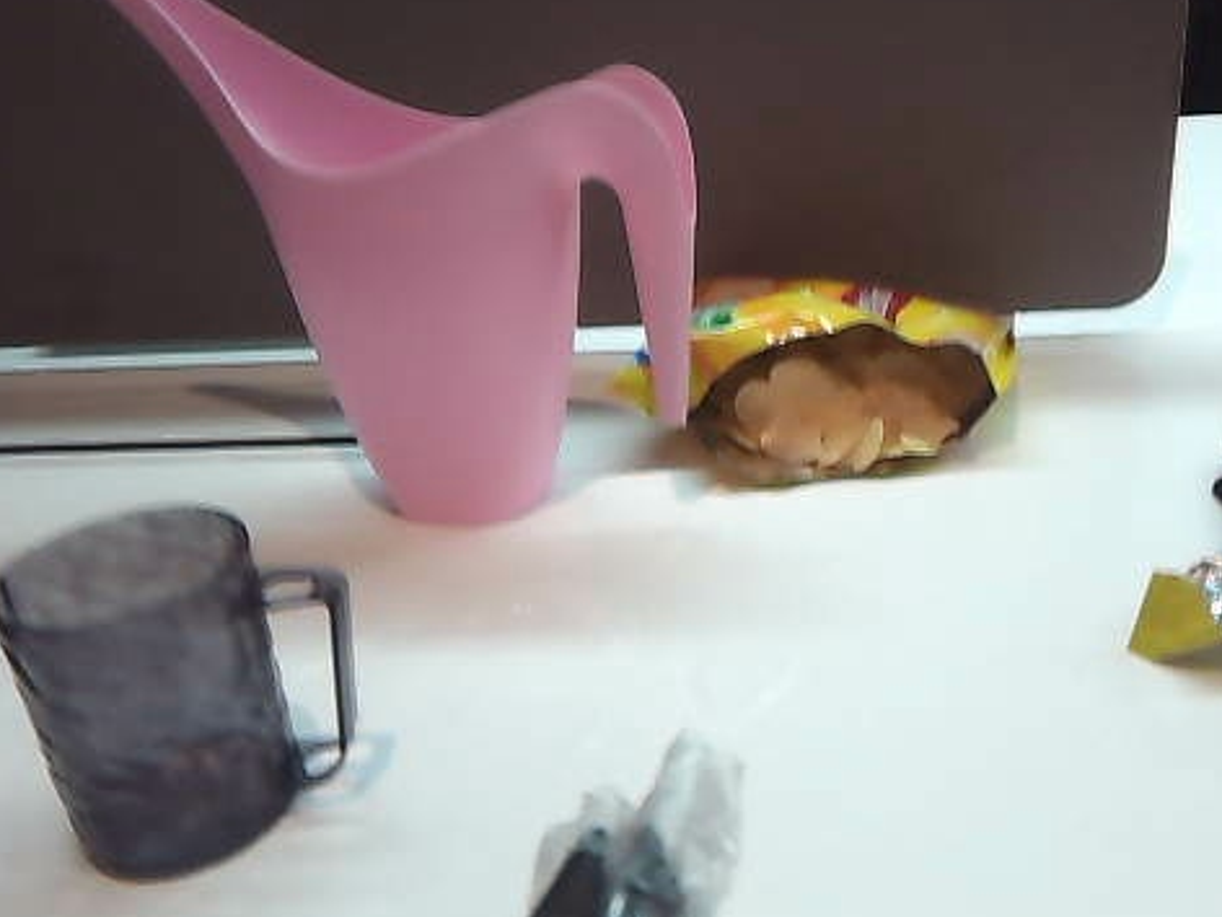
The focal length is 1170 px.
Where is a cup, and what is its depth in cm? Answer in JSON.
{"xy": [133, 622], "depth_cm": 35.1}
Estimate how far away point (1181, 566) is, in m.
0.512
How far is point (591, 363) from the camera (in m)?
0.786
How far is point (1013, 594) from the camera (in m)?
0.500
